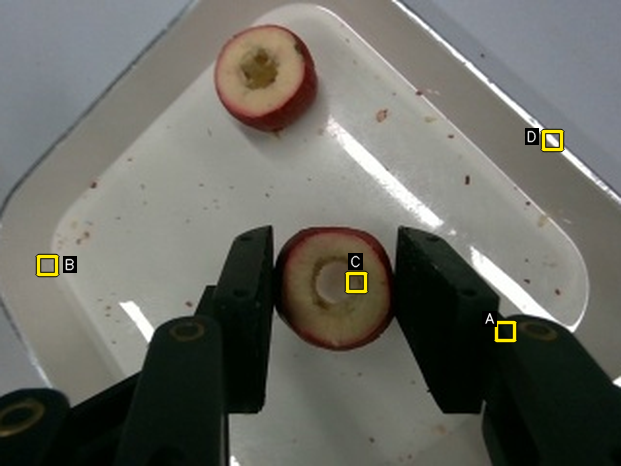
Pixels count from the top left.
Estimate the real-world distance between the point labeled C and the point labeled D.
59 millimeters
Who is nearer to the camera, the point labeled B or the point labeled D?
The point labeled D
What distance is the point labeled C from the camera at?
85 millimeters
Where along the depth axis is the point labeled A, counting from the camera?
66 millimeters
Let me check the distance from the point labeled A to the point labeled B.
149 millimeters
